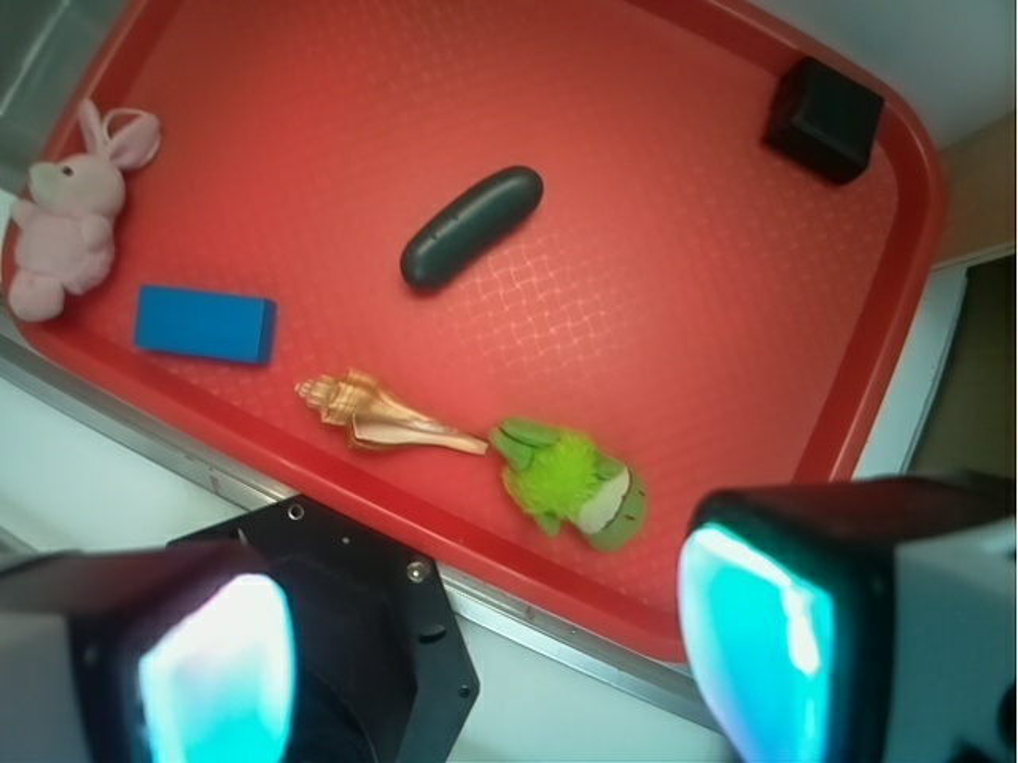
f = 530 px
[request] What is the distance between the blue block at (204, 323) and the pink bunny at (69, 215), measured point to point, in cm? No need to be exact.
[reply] 8cm.
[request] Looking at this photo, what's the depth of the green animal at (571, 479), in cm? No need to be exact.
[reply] 20cm.
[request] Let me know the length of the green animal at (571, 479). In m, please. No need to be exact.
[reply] 0.07m.
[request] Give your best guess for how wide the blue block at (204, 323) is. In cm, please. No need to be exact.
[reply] 3cm.
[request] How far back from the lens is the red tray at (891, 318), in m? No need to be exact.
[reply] 0.23m.
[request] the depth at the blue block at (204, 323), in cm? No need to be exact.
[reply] 23cm.
